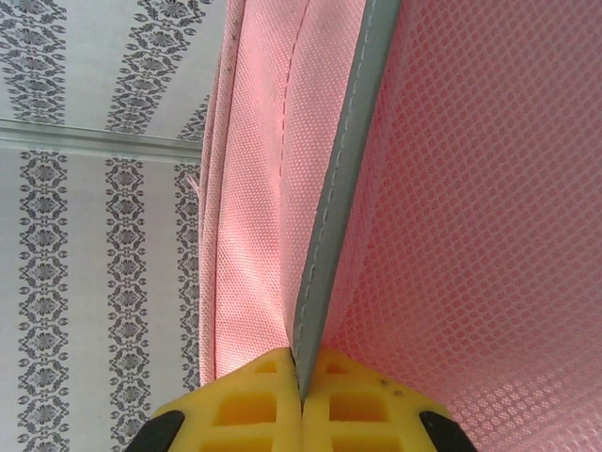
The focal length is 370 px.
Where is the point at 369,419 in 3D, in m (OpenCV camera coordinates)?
(0.013, 0.037, 0.071)

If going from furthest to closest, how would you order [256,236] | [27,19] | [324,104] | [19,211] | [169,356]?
[169,356] → [19,211] → [27,19] → [256,236] → [324,104]

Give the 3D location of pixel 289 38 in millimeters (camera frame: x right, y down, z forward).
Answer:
(-4, -62, 119)

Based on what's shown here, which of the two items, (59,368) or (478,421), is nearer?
(478,421)

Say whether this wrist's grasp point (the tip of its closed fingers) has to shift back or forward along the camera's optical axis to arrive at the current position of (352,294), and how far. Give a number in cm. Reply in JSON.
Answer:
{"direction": "forward", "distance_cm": 2.0}

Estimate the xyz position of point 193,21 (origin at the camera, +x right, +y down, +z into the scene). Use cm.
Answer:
(-12.6, -24.3, 42.6)

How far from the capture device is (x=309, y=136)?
107 mm

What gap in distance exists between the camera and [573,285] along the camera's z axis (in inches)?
4.29

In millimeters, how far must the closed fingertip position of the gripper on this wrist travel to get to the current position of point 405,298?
42

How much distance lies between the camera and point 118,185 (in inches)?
28.70

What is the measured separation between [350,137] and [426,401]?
0.056m

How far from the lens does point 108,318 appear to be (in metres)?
0.690

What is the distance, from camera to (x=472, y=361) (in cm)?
11.2

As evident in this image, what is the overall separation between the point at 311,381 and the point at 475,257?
70 millimetres

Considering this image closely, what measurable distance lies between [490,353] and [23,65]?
61.3 cm

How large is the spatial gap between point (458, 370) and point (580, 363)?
0.110 ft

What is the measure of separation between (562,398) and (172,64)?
55.0 cm

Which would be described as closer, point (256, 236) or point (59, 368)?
point (256, 236)

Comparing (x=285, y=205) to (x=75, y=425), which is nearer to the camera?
(x=285, y=205)

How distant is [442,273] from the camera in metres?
0.115

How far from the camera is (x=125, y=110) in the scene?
62.7 centimetres

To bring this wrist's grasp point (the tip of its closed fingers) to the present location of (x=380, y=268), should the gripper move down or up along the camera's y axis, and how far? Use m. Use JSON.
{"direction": "up", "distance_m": 0.023}

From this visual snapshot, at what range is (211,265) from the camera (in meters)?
0.144

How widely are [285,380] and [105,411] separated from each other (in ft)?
2.468

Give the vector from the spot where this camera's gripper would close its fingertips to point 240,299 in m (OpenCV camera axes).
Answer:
(-0.023, -0.010, 0.041)

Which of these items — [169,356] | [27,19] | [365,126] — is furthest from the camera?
[169,356]

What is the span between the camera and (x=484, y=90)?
11.3cm
